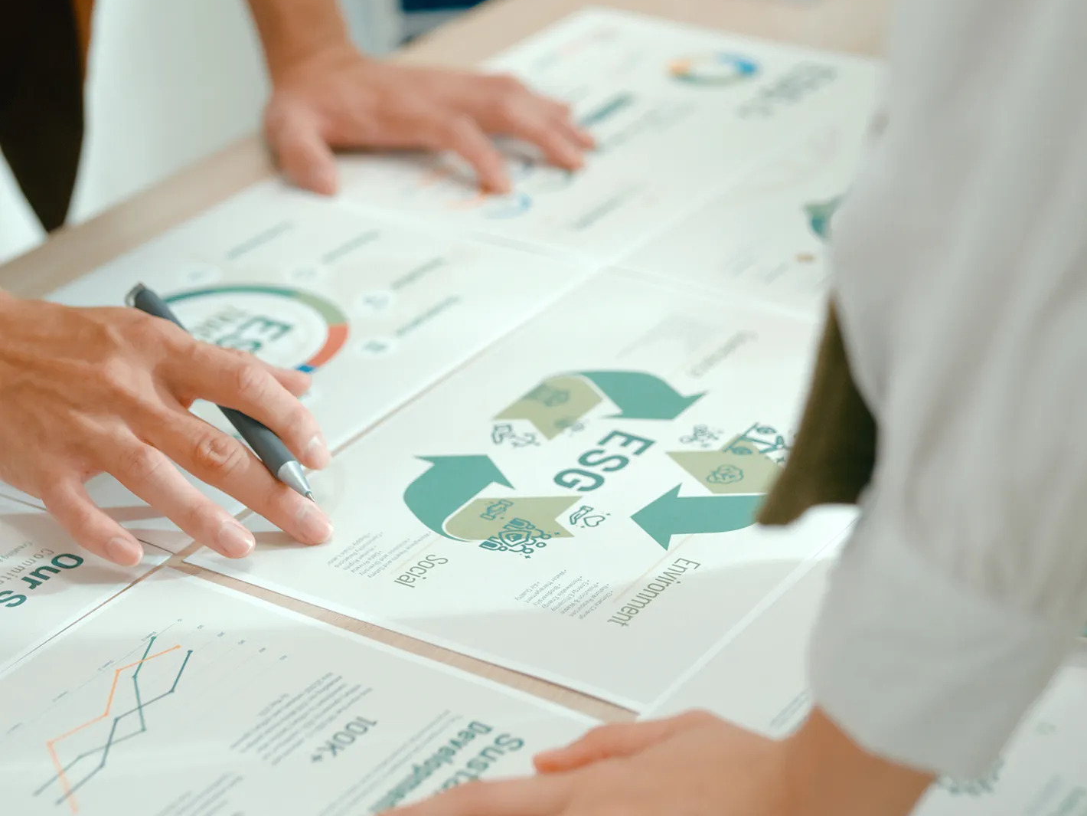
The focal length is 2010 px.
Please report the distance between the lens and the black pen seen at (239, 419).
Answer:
88 centimeters
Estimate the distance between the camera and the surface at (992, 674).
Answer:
61 centimeters
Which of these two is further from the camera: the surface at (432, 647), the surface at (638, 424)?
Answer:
the surface at (638, 424)
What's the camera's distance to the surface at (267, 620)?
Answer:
81 centimeters
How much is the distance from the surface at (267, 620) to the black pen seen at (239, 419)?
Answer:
11 centimeters
